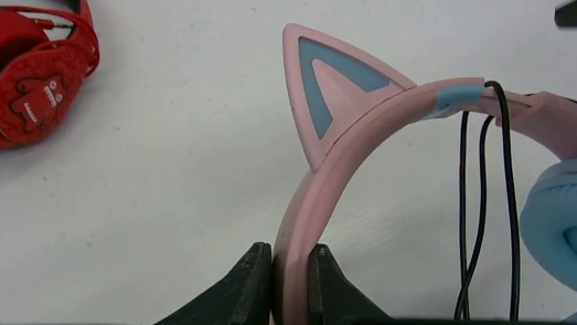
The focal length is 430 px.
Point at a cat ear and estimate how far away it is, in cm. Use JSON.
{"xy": [337, 83], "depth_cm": 15.0}
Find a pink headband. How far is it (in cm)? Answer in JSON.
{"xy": [351, 101], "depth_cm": 15.0}
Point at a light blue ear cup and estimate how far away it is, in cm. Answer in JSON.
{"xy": [564, 210], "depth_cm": 18.8}
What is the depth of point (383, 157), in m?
0.350
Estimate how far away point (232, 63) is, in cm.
35.7
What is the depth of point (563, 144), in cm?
19.3
